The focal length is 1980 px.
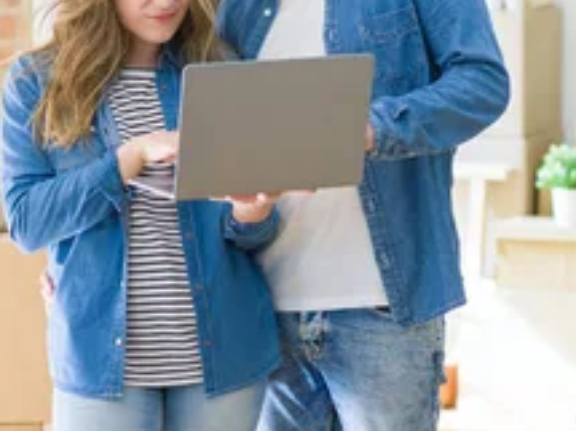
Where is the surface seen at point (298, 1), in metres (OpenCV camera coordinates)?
(0.01, -0.30, 2.75)

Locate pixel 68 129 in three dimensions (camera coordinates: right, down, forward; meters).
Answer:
(-0.29, -0.11, 2.62)

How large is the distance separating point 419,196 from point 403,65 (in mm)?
181

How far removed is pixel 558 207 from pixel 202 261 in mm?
3461

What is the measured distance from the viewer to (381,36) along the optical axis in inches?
106

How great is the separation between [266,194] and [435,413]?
501 mm

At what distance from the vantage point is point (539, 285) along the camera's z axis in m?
5.88

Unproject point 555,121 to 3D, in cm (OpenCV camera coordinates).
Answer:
(88, -31, 658)

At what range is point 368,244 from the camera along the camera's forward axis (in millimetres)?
2700

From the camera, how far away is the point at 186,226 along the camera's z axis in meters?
2.63

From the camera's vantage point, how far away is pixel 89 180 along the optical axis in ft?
8.41

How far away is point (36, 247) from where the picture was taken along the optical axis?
2.63 metres

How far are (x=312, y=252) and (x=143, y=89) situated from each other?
0.32m

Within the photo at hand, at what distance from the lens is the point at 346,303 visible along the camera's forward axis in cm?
269

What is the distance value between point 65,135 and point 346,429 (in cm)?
58

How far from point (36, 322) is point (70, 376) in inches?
53.7

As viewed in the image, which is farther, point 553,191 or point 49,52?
point 553,191

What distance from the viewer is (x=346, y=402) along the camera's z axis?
107 inches

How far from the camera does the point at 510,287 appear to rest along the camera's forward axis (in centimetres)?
590

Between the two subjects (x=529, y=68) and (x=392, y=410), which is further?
(x=529, y=68)

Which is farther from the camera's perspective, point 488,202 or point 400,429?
point 488,202
